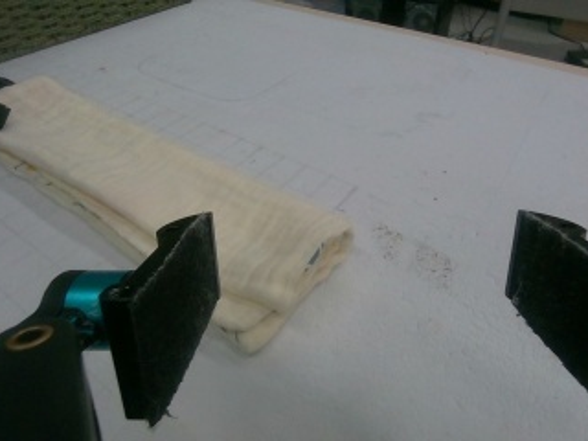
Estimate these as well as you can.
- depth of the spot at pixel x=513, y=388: 15.6 cm
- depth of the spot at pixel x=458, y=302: 18.6 cm
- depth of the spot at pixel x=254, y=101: 33.7 cm
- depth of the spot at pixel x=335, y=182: 25.5 cm
